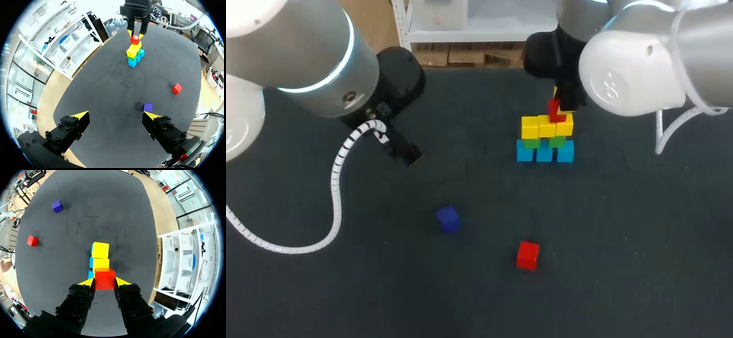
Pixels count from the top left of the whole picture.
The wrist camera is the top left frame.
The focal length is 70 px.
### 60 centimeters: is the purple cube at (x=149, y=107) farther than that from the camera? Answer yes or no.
No.

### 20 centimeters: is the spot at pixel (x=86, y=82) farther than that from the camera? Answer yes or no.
Yes.

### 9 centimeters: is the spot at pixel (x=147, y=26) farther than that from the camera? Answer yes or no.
Yes.

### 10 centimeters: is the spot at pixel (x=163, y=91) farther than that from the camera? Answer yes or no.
Yes.

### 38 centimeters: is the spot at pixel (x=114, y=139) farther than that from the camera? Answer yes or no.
No.

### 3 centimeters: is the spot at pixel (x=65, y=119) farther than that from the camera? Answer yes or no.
Yes.

